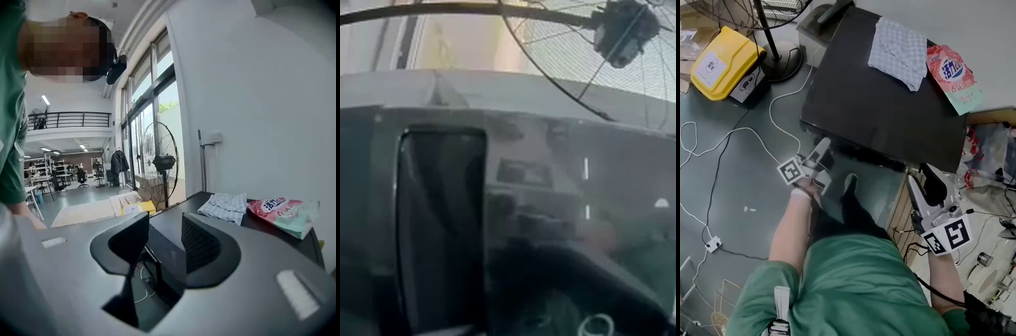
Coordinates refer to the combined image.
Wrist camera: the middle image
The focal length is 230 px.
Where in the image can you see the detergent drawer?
(579, 268)

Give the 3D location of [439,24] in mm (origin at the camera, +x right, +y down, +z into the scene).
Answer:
(-362, -706, 1107)

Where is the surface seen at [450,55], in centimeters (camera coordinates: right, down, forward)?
(-28.5, -52.8, 108.6)

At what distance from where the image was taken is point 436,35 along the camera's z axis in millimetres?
1109

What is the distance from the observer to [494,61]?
3.509ft

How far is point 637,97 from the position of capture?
81.4cm

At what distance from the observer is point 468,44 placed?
42.85 inches

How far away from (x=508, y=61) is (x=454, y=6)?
0.46 meters

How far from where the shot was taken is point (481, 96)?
832 mm

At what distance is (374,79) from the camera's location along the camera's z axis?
0.79m

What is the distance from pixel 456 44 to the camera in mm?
1091

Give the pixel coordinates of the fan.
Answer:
(617, 23)

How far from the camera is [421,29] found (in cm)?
112.6
